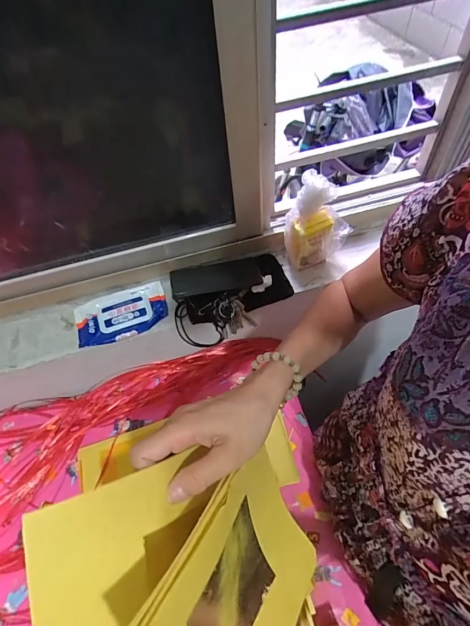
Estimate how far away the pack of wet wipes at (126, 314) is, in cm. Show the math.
Endpoints: (76, 329), (166, 302)
Actual span ≈ 17.6 cm
Apparent span = √((166 - 76)² + (329 - 302)²) = 94 px
Focal length ≈ 350 px
Depth = focal length · actual span / apparent span = 350 · 17.6 / 94 = 65.5 cm
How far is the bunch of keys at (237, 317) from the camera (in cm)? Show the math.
Endpoints: (224, 294), (236, 334)
Actual span ≈ 7.8 cm
Apparent span = √((236 - 224)² + (334 - 294)²) = 42 px
Depth = focal length · actual span / apparent span = 350 · 7.8 / 42 = 65.0 cm
